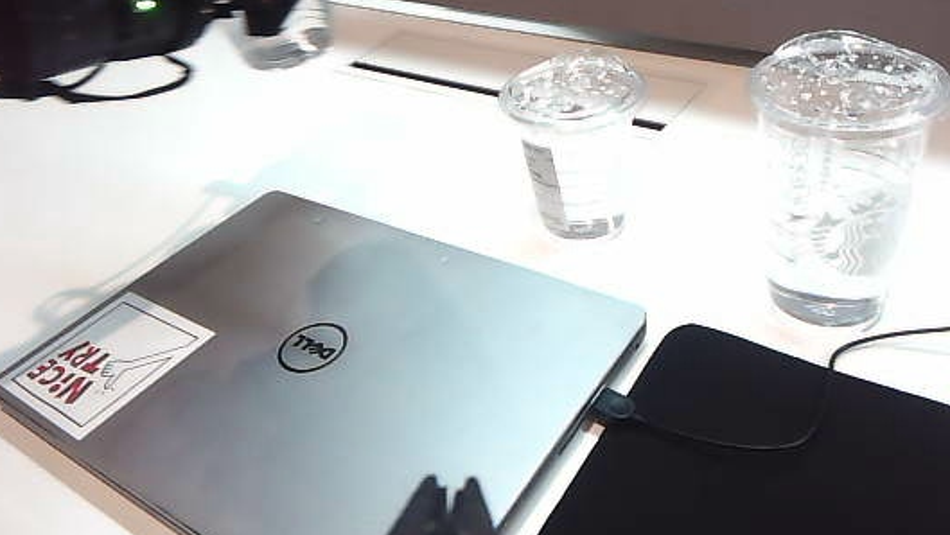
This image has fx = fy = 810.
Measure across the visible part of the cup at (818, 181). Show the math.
True size ≈ 15.9 cm
Edges: (778, 306), (867, 36)
Apparent size = √((867 − 778)² + (306 − 36)²) = 284 px
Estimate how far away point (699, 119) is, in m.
0.69
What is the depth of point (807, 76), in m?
0.42
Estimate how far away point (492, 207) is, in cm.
61.4
